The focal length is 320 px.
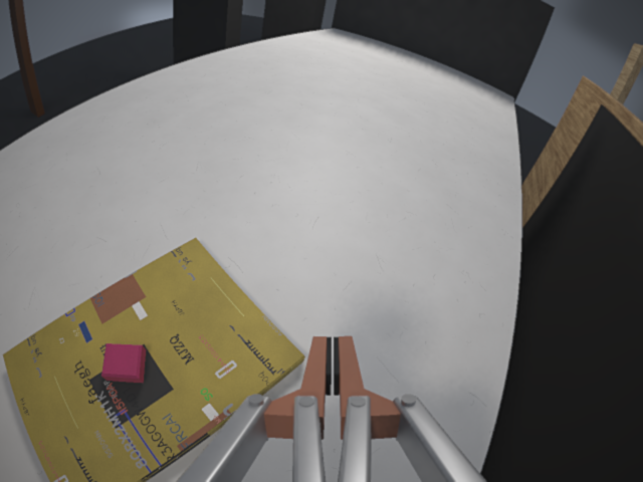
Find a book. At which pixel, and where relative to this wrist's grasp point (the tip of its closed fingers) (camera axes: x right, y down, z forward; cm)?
(182, 371), offset (-9.0, 3.4, 4.0)

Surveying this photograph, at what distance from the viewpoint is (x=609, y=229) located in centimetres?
50.2

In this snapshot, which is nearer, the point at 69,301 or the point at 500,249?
the point at 69,301

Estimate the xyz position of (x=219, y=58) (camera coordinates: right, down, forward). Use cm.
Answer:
(-21.7, -38.7, 58.4)

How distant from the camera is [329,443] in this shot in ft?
0.554

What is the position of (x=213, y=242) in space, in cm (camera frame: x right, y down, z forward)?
(-9.0, 0.1, 25.8)

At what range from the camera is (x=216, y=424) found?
0.157 metres

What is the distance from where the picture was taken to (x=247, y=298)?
0.217m

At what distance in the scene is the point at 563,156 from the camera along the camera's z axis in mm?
986

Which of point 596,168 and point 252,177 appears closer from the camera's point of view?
point 252,177

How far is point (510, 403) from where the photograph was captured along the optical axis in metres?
0.585

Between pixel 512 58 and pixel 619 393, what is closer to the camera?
pixel 619 393

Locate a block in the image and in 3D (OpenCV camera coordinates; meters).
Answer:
[124, 363], at (-0.118, 0.073, 0.157)

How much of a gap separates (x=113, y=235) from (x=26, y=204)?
0.142 metres

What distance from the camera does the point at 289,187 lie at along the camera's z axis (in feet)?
1.057

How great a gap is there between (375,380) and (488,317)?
0.124m

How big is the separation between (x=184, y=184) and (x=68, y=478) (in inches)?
10.82

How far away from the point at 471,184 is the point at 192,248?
349 mm

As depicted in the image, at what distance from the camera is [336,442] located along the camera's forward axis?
0.170 metres
